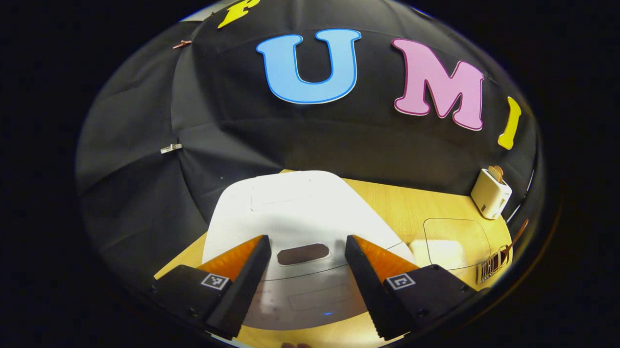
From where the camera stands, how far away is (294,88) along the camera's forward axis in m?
0.415

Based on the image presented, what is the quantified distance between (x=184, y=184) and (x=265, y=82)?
0.608 meters

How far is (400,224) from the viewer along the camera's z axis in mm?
427

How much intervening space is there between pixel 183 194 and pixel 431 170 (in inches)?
41.46

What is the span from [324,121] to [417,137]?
0.304 m

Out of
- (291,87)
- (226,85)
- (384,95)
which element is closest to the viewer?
(384,95)

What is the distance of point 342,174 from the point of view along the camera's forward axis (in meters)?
0.600

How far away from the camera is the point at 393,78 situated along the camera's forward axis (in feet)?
1.021

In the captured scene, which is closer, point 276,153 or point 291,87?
point 291,87

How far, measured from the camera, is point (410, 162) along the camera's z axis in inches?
18.16

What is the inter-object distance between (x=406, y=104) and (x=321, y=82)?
9.96 inches

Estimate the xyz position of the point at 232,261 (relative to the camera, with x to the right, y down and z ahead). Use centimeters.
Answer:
(-6.1, 7.8, 9.4)

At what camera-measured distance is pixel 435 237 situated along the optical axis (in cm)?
34.9

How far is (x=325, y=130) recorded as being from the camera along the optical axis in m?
0.489

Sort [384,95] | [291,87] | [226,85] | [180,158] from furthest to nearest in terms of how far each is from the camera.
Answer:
[180,158], [226,85], [291,87], [384,95]

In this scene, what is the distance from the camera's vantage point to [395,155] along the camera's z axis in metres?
0.465

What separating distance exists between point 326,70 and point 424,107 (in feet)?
1.005

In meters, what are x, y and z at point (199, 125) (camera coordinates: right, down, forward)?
(-0.505, -0.260, 0.555)

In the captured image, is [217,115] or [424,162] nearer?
[424,162]

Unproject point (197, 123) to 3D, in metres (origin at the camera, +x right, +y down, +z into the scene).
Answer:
(-0.513, -0.270, 0.547)

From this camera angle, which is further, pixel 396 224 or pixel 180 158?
pixel 180 158

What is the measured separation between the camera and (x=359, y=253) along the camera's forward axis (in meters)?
0.114

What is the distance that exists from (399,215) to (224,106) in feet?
2.707
